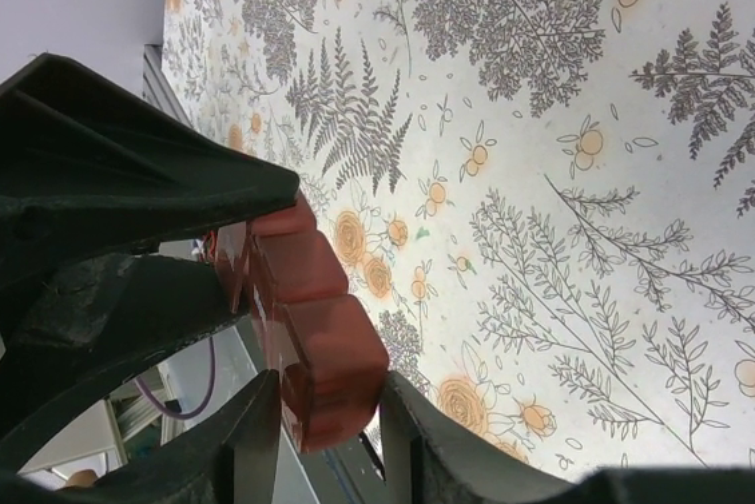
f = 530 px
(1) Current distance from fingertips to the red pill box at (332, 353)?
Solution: The red pill box at (332, 353) sits 23 millimetres from the gripper's fingertips.
